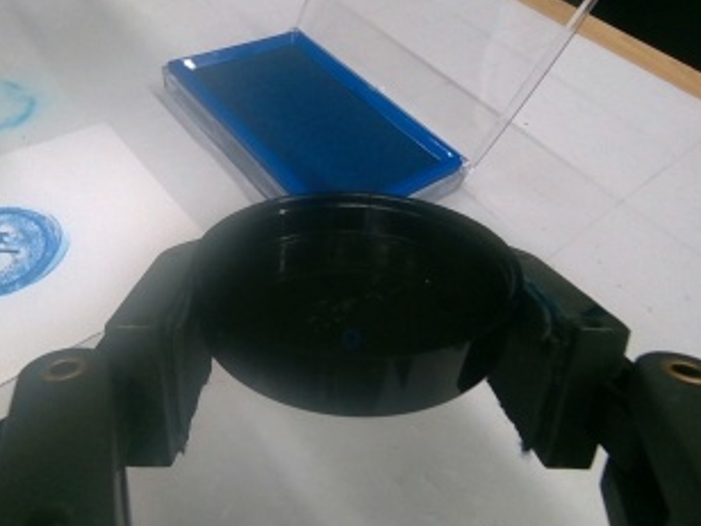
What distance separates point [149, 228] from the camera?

7.6 in.

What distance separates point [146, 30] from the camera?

11.2 in.

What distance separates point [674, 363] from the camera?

2.9 in.

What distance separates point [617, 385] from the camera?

3.0 in.

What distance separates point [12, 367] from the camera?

5.8 in.

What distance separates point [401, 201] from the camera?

5.0 in.

